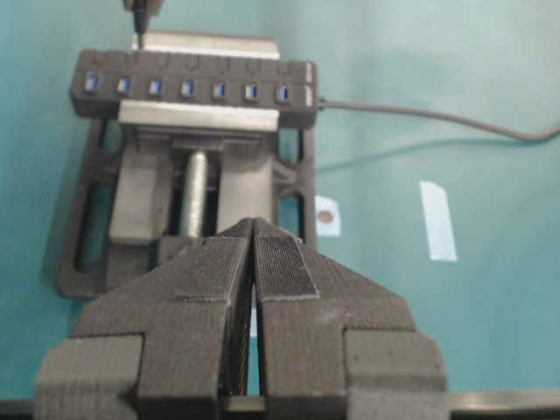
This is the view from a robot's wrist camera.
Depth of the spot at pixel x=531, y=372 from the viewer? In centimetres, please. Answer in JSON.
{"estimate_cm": 33.5}
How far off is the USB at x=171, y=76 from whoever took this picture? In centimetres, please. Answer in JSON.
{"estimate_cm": 35.5}
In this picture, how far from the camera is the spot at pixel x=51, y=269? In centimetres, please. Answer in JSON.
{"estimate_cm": 34.3}
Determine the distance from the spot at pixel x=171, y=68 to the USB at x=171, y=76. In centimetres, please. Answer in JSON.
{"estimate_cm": 0.7}
